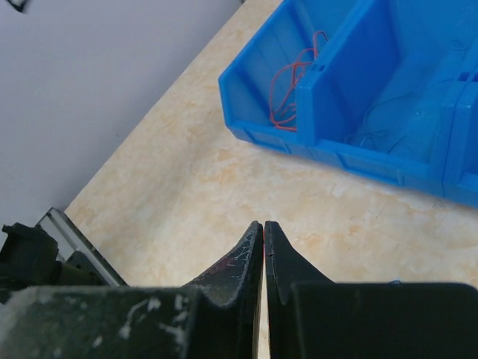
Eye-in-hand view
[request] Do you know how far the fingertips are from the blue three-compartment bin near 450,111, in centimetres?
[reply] 19.0 cm
